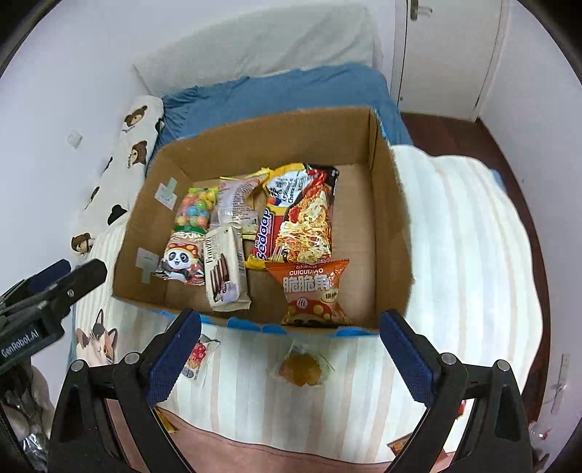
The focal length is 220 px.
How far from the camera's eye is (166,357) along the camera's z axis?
67 millimetres

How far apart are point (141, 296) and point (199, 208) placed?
0.178m

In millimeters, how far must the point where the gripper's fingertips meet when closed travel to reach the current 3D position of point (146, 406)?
98

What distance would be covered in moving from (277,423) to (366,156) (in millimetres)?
392

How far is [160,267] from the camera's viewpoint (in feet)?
1.032

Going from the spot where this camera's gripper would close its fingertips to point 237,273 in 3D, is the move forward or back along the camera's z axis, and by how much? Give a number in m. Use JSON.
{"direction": "forward", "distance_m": 0.156}

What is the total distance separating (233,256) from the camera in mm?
288

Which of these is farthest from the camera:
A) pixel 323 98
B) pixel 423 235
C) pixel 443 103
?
pixel 443 103

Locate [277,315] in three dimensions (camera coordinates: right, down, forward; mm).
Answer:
(-18, 90, 280)

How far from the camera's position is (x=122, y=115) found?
3.184 feet

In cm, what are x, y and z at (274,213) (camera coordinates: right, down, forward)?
(-2.4, -4.6, 30.3)

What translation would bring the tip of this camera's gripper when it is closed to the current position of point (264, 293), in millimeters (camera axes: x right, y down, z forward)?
(-37, 28, 167)

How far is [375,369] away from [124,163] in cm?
136.6

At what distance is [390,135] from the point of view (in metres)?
0.688

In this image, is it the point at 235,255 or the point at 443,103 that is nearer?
the point at 235,255

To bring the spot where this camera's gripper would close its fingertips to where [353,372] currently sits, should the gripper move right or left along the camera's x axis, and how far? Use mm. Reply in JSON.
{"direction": "right", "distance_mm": 68}

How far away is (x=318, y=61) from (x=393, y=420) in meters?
1.562

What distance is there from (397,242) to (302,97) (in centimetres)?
102.8

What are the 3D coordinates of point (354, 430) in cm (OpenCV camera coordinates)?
(7.3, 21.6, 18.8)

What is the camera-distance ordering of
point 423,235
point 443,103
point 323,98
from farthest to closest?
point 443,103 > point 323,98 > point 423,235

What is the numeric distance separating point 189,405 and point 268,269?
9.41 inches

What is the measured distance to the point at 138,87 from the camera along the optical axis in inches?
40.48

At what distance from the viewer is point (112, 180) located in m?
0.850

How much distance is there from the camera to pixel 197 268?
12.63 inches

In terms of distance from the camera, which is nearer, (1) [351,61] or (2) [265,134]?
(2) [265,134]

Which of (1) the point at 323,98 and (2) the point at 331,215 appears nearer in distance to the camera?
(2) the point at 331,215

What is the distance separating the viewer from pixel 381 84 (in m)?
0.841
